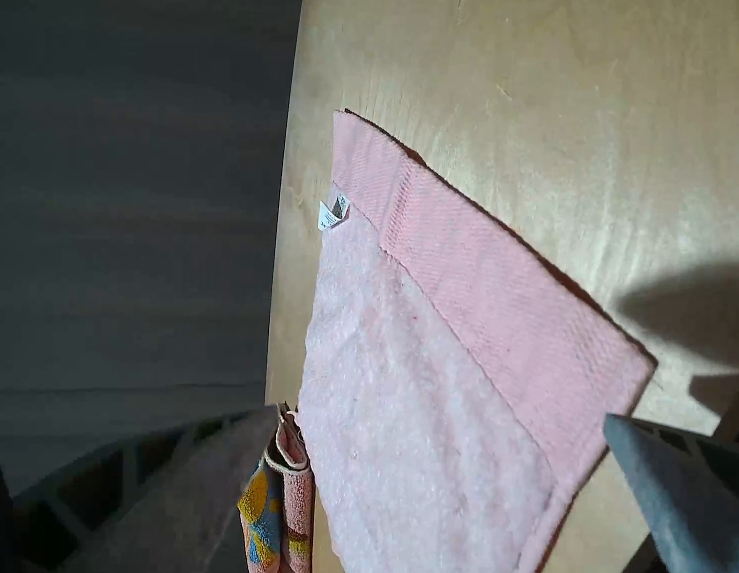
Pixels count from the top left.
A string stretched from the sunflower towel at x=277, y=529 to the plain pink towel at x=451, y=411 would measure 38.9 centimetres.
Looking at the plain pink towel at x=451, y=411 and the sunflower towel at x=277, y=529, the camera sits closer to the plain pink towel.
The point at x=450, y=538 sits 23.4 centimetres from the camera.
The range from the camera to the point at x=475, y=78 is 21.9 centimetres.
